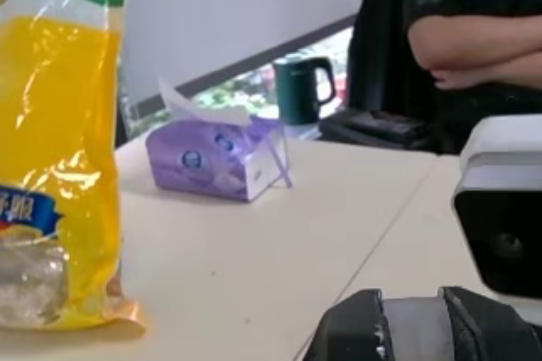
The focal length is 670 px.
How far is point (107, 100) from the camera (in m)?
0.457
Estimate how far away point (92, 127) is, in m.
0.449
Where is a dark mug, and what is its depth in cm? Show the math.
Position in the image: (301, 90)
Endpoints: (305, 58), (305, 125)
Span in pixels = 125 - 58 = 67 px
Real span: about 14.7 cm
Distance = focal length * real span / span in pixels = 670 * 14.7 / 67 = 147.0 cm
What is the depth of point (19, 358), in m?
0.442
